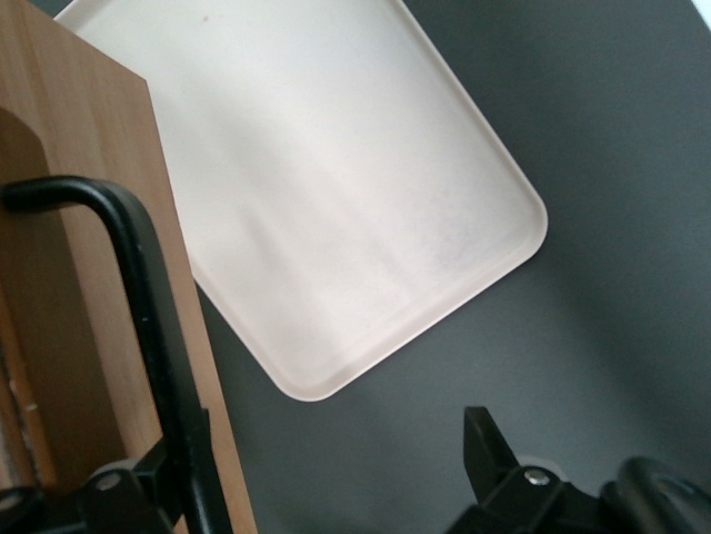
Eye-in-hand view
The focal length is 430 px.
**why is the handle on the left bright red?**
it isn't red, the handle is black.

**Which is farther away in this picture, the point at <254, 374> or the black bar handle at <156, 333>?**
the point at <254, 374>

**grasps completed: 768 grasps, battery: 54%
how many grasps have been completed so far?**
768 grasps

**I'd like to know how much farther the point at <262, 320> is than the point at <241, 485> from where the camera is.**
6.3 inches

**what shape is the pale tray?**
it looks like a rectangle with rounded corners.

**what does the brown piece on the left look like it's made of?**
wood, or something wood-look

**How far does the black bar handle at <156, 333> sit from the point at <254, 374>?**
11.4 inches

